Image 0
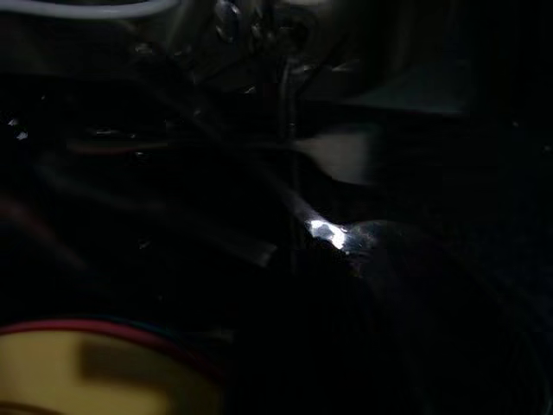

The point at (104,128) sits 0.134 m from the camera.
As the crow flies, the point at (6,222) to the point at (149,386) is 0.077 m.
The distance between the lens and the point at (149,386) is 0.103 m.
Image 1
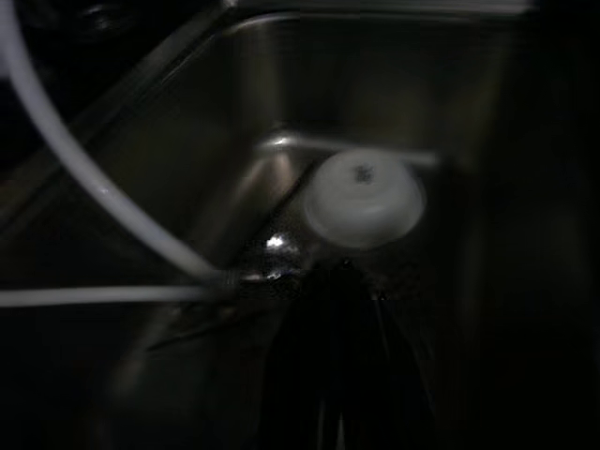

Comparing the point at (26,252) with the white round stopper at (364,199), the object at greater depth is the white round stopper at (364,199).
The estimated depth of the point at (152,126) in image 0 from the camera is 0.129 m.
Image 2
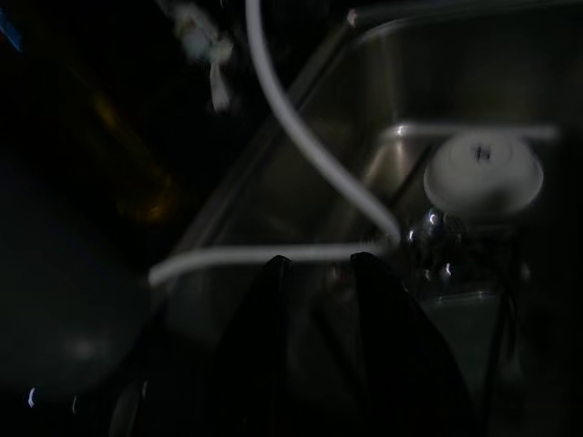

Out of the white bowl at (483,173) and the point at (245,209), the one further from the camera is the white bowl at (483,173).
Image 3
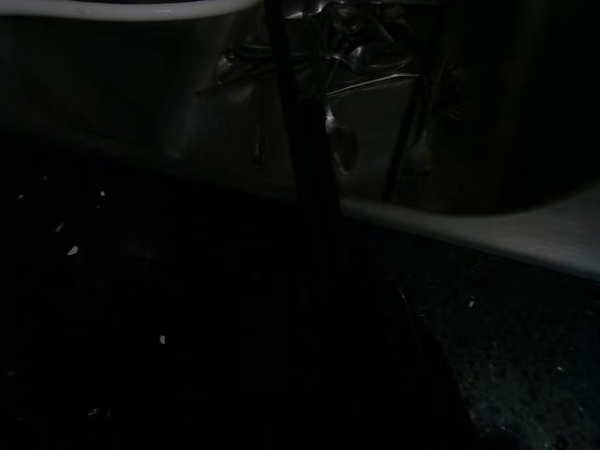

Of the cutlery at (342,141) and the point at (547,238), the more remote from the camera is the cutlery at (342,141).
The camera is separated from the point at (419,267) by 0.130 m.
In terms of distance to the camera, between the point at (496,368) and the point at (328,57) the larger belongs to the point at (328,57).
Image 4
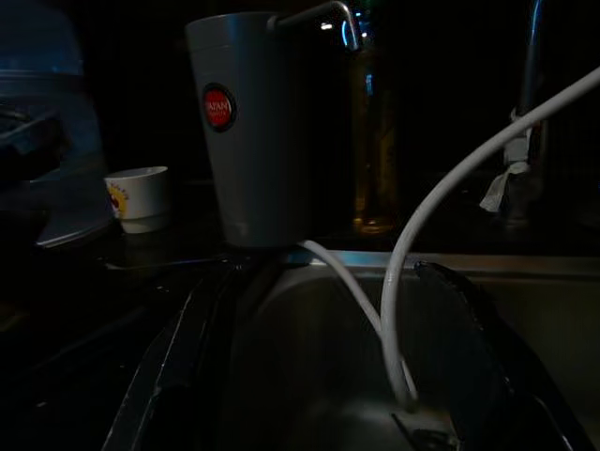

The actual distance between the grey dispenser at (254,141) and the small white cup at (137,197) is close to 0.214 m.
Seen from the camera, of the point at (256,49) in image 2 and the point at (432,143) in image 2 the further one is the point at (432,143) in image 2.
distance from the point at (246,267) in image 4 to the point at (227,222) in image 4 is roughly 0.070 m
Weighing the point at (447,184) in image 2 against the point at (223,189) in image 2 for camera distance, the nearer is the point at (223,189) in image 2.
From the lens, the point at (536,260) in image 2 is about 0.442 m away.
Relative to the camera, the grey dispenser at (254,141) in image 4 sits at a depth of 0.393 m.
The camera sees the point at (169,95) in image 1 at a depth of 0.378 m.
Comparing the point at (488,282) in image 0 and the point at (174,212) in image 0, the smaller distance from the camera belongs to the point at (174,212) in image 0.
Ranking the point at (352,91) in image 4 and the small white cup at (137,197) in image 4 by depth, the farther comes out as the small white cup at (137,197) in image 4.
